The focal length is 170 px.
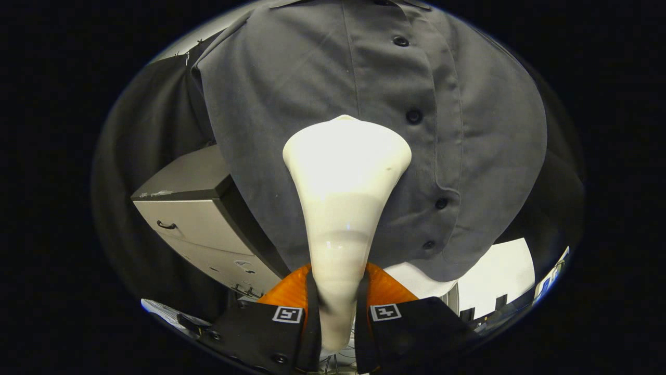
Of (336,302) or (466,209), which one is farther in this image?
(466,209)

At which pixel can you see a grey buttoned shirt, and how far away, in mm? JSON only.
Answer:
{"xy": [291, 104], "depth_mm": 122}

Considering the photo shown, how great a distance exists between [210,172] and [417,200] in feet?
1.03

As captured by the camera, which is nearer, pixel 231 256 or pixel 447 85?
pixel 447 85

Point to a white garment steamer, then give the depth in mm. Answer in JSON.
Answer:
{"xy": [343, 192], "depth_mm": 104}

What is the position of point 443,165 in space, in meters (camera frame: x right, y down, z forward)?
(0.104, -0.033, 0.143)

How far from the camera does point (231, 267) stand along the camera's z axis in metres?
0.37

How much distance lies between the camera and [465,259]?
20.0 centimetres

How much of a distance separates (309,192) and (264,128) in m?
0.09

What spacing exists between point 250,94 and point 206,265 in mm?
632

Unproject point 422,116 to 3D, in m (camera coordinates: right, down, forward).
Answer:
(0.075, -0.078, 0.121)

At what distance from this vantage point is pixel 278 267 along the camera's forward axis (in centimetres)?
36.2

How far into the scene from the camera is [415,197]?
161 millimetres

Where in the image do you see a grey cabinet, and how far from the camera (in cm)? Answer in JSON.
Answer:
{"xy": [197, 219], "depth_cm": 21.6}

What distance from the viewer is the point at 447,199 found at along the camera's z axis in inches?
6.22

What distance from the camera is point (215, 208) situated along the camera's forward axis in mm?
194

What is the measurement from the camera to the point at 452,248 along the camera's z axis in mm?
191

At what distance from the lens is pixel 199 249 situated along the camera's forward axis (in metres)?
0.31

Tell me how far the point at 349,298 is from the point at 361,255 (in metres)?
0.04
